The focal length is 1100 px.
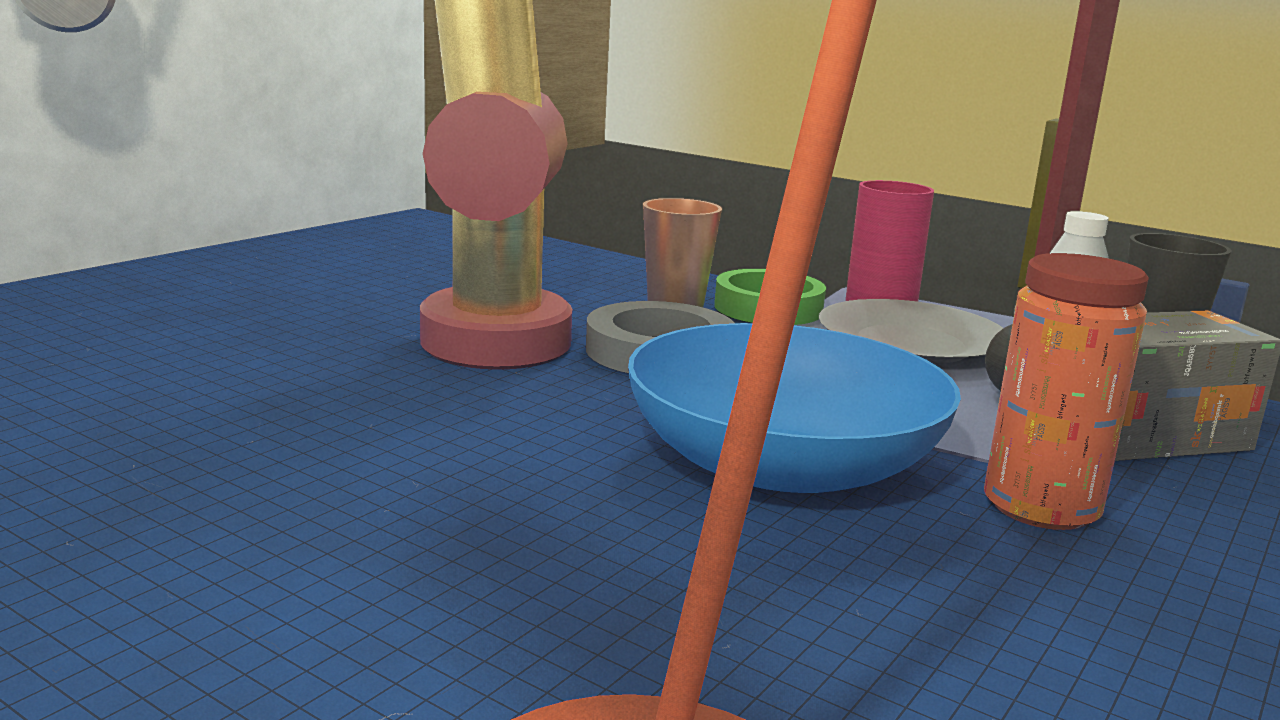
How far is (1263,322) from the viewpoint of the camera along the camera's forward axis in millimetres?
3517

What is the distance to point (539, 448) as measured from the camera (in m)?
0.682

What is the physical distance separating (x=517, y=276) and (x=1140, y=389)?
42.9 cm

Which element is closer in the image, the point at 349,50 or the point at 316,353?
the point at 316,353

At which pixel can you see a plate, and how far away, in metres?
(914, 327), 0.949 metres

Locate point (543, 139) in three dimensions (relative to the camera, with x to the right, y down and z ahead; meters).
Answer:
(-0.066, -0.151, 0.758)

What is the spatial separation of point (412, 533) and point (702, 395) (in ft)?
0.772

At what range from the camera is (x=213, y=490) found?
0.605m

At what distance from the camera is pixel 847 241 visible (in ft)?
14.073

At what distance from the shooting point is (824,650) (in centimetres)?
49.3

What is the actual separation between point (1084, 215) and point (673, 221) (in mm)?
318

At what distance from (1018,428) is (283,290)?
0.642 meters

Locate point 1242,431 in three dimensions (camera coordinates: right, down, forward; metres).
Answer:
(0.398, 0.047, 0.729)

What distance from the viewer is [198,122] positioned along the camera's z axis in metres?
1.059

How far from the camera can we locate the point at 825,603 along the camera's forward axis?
1.740 ft

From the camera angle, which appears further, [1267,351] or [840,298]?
[840,298]

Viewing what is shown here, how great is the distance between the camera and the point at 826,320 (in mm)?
913

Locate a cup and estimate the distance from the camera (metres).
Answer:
(679, 248), 0.916 metres
